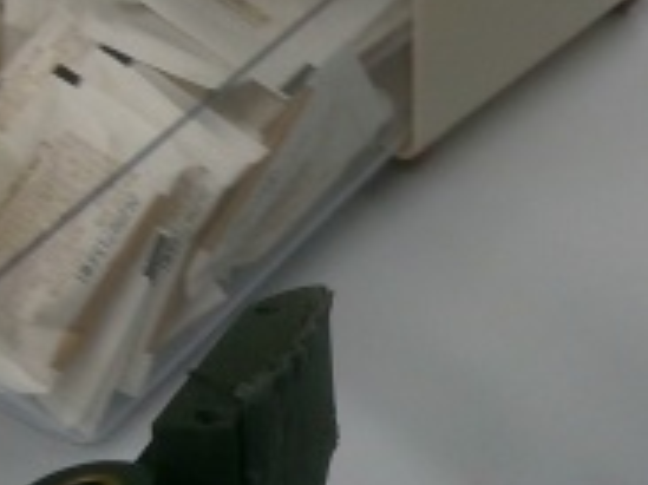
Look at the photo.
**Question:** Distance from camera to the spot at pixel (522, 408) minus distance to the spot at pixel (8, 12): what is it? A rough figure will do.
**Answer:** -4 cm

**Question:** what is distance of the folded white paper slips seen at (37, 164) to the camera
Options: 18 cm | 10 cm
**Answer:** 18 cm

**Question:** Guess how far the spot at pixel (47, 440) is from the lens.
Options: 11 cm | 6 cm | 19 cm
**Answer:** 19 cm

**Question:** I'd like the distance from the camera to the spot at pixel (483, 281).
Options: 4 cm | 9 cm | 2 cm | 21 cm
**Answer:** 21 cm

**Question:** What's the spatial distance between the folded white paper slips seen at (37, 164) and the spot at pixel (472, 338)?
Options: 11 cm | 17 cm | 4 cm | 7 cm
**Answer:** 11 cm

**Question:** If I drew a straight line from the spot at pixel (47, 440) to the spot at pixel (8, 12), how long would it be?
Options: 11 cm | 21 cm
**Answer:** 11 cm

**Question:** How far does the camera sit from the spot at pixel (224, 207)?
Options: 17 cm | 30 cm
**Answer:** 17 cm

